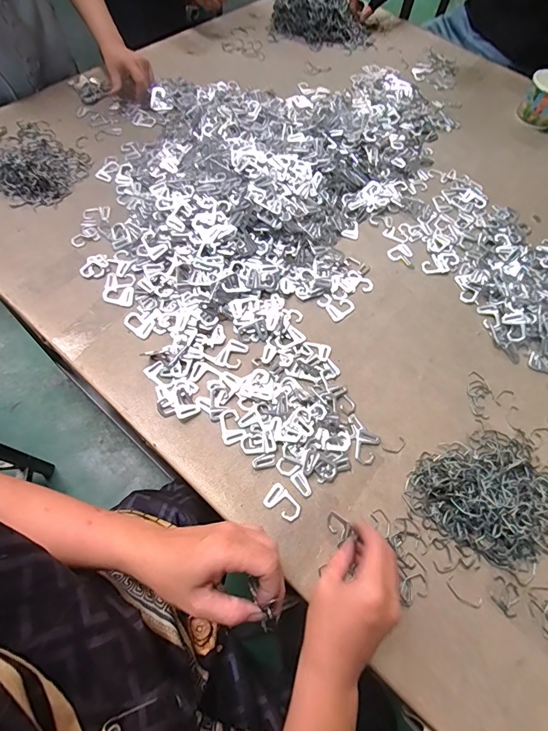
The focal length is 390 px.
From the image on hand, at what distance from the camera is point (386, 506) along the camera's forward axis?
462 mm

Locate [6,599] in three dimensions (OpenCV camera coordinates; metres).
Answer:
(-0.157, 0.137, 0.229)

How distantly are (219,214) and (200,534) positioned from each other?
460 mm

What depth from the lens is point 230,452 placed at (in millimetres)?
479

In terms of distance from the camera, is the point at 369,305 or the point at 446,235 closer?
the point at 369,305

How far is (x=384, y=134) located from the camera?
0.751 m

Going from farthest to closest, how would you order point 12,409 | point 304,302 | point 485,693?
1. point 12,409
2. point 304,302
3. point 485,693

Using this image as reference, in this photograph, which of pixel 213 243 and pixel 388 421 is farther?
pixel 213 243

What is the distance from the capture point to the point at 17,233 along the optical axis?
2.017 feet

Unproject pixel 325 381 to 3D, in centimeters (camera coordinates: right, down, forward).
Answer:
(7.0, 2.2, 53.1)

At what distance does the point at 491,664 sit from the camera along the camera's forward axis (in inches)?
15.78

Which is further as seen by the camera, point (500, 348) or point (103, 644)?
point (500, 348)

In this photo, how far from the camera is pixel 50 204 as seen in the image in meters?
0.660

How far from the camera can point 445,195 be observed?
74.5 cm

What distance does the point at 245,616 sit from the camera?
316 mm

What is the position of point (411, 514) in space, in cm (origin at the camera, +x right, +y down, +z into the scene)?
(16.3, 17.5, 46.1)

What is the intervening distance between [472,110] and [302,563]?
1.046m

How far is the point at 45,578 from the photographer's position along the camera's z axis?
0.821ft

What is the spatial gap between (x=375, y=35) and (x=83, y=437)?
58.07 inches

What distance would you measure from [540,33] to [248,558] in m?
1.440

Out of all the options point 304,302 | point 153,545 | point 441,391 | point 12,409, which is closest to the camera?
point 153,545

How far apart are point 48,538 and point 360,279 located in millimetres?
525

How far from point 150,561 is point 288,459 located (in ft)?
0.661
